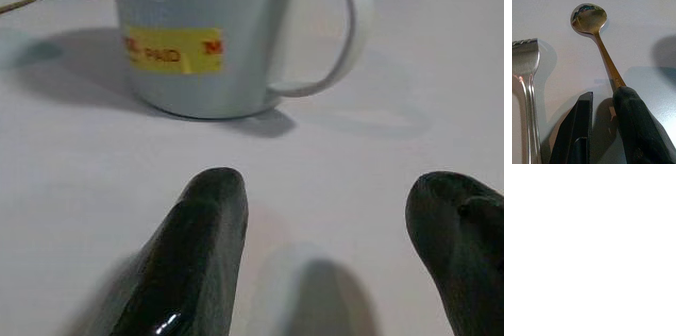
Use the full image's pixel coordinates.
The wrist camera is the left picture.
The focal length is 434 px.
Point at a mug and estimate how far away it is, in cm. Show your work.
Pixel: (209, 16)
Edges: (117, 9), (373, 9)
Apparent size = 373 - 117 = 256 px
True size ~ 9.2 cm
Depth = focal length * true size / apparent size = 434 * 9.2 / 256 = 15.6 cm
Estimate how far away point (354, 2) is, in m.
0.141
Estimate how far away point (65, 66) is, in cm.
19.1
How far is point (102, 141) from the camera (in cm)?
15.1
